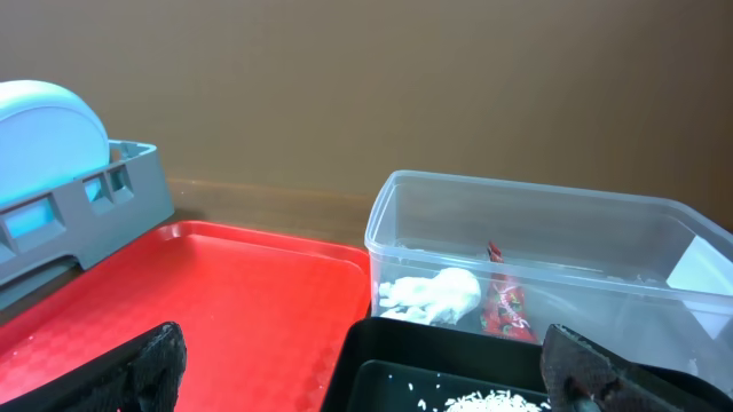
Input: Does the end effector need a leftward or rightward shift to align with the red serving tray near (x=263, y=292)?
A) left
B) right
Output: A)
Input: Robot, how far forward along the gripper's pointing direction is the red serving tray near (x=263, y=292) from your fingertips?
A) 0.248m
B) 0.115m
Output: A)
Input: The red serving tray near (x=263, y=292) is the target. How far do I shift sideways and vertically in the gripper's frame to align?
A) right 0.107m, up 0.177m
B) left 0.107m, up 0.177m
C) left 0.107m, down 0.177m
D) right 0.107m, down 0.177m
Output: C)
